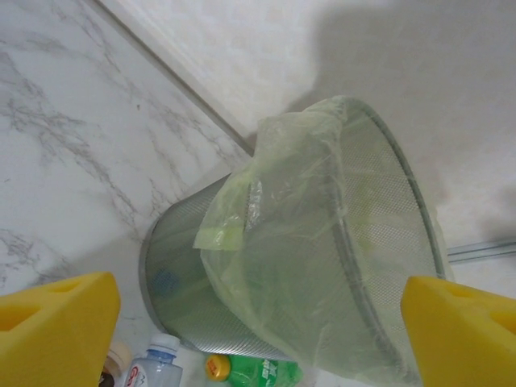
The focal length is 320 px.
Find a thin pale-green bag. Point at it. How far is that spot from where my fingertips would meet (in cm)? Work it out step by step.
Where the fingertips would meet: pixel (260, 290), depth ~ 9.5 cm
Thin pale-green bag: pixel (266, 202), depth ~ 21.7 cm
Ahead = object depth - fingertip depth = 21.7 - 9.5 = 12.2 cm
Right of the fingertips ~ 0.6 cm
Down from the fingertips ~ -2.2 cm
Distance = sqrt(ahead**2 + right**2 + down**2) = sqrt(12.2**2 + 0.6**2 + (-2.2)**2) = 12.4 cm
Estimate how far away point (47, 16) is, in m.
0.396
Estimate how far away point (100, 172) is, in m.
0.385
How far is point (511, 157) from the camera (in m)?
0.567
